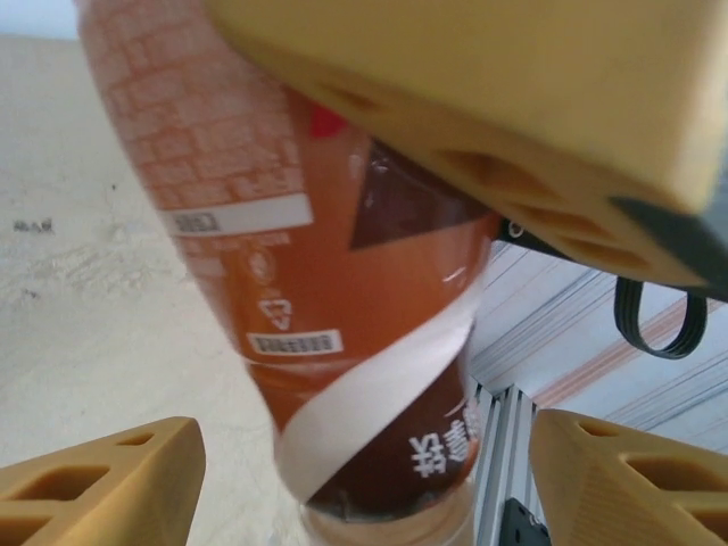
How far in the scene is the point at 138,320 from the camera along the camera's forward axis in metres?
0.383

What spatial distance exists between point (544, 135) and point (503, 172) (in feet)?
0.047

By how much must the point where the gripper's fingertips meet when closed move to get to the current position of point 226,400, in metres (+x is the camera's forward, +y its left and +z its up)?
(0.290, 0.116, -0.079)

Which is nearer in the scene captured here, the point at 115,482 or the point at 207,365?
the point at 115,482

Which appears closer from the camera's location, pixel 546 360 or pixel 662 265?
pixel 662 265

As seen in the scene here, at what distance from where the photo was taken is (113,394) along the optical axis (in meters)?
0.330

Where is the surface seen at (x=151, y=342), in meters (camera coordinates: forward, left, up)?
(0.377, 0.177, -0.062)

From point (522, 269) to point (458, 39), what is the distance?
0.637 metres

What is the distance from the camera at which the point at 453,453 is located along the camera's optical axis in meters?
0.068

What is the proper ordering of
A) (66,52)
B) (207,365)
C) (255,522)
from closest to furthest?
1. (255,522)
2. (207,365)
3. (66,52)

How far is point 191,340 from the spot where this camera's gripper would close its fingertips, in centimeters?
34.5

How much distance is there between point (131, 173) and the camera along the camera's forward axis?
1.632ft

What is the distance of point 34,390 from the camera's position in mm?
301

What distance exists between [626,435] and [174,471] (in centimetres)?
8.1

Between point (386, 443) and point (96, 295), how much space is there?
386mm

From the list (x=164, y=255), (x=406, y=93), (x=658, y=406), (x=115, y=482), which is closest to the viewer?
(x=406, y=93)

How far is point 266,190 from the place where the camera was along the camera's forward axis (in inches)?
1.92

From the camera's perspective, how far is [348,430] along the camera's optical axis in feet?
0.206

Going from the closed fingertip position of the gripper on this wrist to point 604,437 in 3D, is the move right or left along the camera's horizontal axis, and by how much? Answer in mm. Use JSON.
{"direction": "right", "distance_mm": 42}

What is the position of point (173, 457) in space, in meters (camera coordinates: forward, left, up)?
(0.080, 0.034, -0.034)

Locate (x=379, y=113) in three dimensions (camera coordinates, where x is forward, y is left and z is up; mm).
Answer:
(42, -2, 15)

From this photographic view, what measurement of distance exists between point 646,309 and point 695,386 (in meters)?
0.134

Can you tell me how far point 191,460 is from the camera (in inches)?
3.46

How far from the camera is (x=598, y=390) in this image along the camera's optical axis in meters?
0.655

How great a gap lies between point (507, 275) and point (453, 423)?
60.7 centimetres

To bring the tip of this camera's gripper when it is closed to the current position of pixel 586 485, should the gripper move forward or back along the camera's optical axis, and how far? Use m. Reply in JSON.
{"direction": "back", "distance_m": 0.023}

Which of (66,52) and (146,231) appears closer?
(146,231)
